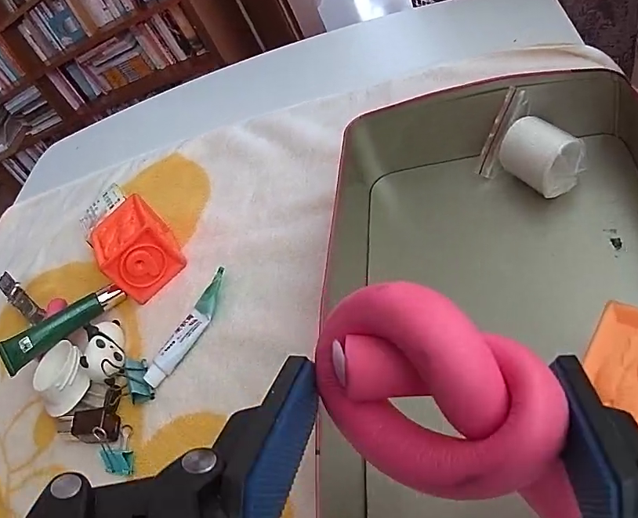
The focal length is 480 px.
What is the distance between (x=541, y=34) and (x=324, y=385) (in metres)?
0.395

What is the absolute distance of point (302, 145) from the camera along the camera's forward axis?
393mm

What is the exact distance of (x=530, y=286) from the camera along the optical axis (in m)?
0.238

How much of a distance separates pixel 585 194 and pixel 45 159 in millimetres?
765

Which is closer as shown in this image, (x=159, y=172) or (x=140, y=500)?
(x=140, y=500)

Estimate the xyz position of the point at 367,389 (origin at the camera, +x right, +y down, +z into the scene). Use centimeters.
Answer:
(1.0, 2.9, 10.5)

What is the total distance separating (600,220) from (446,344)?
0.201 meters

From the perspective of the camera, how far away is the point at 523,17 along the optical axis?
15.43 inches

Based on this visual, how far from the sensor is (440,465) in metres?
0.093

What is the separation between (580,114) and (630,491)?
265 mm

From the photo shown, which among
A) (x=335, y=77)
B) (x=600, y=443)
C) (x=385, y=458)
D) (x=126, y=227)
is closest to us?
(x=600, y=443)

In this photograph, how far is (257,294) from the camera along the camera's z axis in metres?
0.320

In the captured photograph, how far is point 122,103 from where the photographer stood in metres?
1.649

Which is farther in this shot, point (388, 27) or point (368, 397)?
point (388, 27)

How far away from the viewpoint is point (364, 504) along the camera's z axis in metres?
0.209

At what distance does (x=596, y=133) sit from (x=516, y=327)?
5.82 inches

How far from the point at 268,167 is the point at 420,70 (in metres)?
0.156

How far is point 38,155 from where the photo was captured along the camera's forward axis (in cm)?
198.5

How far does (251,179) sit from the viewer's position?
0.395 meters

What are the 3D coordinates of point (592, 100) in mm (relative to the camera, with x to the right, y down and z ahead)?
(164, -99, 249)

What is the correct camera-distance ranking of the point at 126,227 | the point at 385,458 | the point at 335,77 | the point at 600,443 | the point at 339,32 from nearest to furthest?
1. the point at 600,443
2. the point at 385,458
3. the point at 126,227
4. the point at 335,77
5. the point at 339,32

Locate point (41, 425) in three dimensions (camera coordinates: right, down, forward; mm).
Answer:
(-244, 138, 345)
